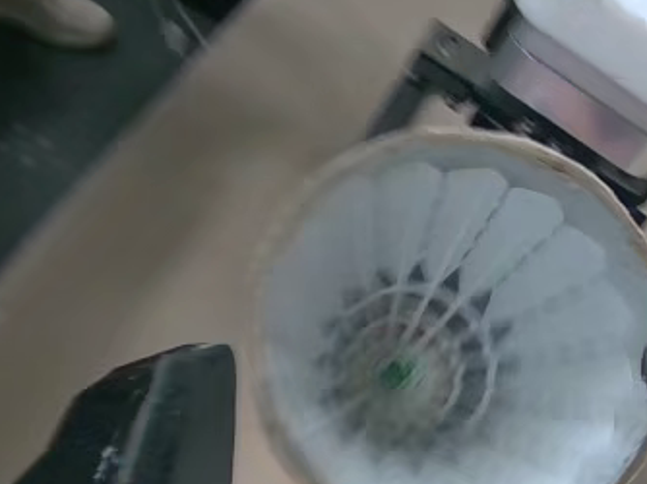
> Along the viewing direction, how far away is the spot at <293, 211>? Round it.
I'd say 12 cm.
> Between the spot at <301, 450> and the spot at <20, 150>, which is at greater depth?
It's the spot at <20, 150>.
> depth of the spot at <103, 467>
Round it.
Maybe 6 cm.
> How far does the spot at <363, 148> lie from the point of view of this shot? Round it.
Somewhere near 12 cm.
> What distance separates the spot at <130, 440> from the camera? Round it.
Roughly 7 cm from the viewpoint.
